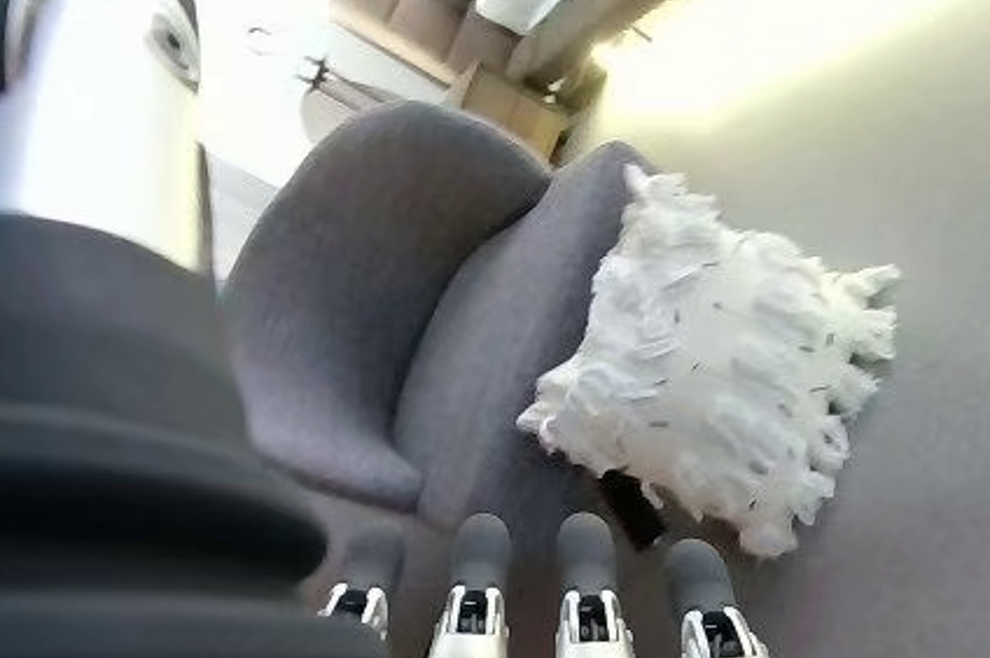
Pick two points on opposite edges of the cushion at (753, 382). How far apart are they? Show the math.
Real size ≈ 35.1 cm
Edge pixels: (591, 312), (844, 421)
Apparent size = √((844 − 591)² + (421 − 312)²) = 275 px
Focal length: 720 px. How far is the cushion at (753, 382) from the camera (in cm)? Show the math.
Distance from the camera = focal length × real size / apparent size = 720 × 35.1 / 275 = 91.9 cm
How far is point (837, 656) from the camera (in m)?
0.831
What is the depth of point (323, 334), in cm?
144.4
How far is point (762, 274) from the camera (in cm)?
89.5
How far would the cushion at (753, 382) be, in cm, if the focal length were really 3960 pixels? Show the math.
Distance from the camera = focal length × real size / apparent size = 3960 × 35.1 / 275 = 505.4 cm
